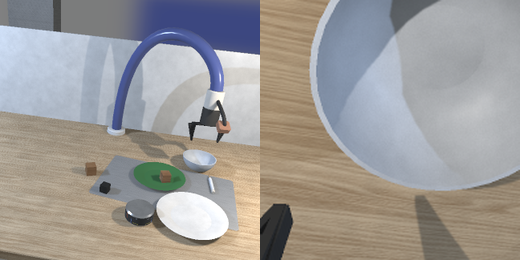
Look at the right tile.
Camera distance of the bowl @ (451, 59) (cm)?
approximately 21.2 cm
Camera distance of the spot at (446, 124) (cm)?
approximately 22.6 cm
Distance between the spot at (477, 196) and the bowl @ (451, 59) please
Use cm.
approximately 11.7 cm
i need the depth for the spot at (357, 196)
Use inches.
approximately 10.9 in
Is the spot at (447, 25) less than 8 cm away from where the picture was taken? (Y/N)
N
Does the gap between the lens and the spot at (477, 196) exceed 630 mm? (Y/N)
N
